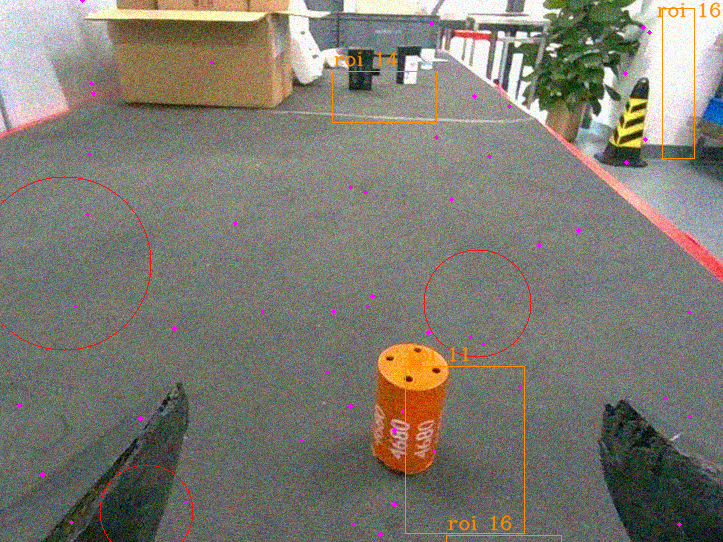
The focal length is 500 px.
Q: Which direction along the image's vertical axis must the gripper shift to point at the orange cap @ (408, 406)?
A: Head down to aim at the orange cap @ (408, 406).
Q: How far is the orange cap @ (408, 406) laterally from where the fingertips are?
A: Around 3.6 centimeters right.
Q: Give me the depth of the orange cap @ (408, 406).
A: I'd estimate 30.7 centimeters.
